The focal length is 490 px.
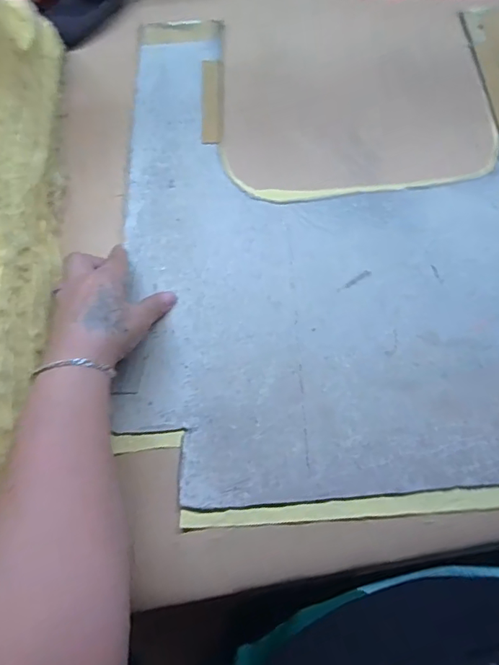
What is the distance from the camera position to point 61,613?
25.8 cm

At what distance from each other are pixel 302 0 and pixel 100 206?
1.145ft

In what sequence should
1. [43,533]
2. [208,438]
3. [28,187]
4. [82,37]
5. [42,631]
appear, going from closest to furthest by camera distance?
[42,631] → [43,533] → [208,438] → [28,187] → [82,37]

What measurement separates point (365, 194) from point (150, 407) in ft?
0.874

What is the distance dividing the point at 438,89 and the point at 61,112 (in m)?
0.390

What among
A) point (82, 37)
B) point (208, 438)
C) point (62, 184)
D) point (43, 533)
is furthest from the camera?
point (82, 37)

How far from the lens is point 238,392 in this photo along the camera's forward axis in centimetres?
39.0

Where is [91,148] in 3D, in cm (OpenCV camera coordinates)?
(-15.5, -18.4, 49.2)

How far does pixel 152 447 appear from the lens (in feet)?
1.246

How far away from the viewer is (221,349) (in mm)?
406

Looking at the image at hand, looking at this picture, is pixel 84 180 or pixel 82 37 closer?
pixel 84 180

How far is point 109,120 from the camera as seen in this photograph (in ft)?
1.660

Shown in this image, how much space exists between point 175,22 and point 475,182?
381 millimetres

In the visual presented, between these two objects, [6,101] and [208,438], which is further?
[6,101]

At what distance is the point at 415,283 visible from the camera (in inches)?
16.17

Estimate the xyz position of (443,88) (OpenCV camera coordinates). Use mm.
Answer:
(204, -256, 478)

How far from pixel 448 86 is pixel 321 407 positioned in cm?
36.4

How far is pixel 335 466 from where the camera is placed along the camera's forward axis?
14.24 inches

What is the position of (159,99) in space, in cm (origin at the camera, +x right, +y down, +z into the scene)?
(-9.2, -24.2, 50.1)

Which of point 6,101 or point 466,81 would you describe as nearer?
point 6,101

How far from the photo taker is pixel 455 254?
0.413 metres

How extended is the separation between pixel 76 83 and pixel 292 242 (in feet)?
0.990

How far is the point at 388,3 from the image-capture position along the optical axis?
1.760ft
